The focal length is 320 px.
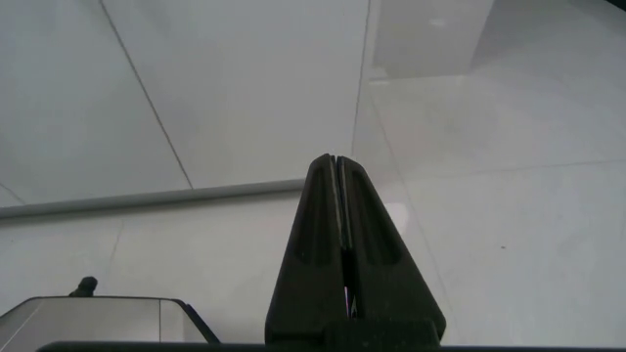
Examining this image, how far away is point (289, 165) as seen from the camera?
75.7 cm

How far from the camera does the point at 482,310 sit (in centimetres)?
70.7

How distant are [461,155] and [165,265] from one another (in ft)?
2.924

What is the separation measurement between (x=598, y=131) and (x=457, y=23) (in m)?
0.603

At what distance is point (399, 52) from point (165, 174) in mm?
939

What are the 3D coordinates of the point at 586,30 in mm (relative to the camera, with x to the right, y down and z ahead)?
(1302, -703, 1523)

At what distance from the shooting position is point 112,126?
61.3 cm

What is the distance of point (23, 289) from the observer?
72.9 centimetres

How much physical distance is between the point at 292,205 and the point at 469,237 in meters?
0.463

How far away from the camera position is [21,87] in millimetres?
529

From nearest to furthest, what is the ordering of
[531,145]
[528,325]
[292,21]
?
[292,21] < [528,325] < [531,145]

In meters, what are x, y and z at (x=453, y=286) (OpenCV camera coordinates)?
(0.322, 0.253, 0.738)

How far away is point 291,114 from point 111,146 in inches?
14.72

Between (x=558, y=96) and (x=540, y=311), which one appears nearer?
(x=540, y=311)

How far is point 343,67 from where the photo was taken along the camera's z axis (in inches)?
22.96

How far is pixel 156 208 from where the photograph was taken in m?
0.862

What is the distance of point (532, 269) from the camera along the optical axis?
30.30 inches

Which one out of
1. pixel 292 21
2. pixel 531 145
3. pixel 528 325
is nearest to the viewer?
pixel 292 21

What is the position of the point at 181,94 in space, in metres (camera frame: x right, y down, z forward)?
(-0.240, -0.151, 0.579)

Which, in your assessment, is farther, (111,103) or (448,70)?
(448,70)

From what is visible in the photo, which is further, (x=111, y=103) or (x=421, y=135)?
(x=421, y=135)

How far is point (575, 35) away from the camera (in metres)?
1.494

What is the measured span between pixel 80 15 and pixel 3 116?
0.891 feet
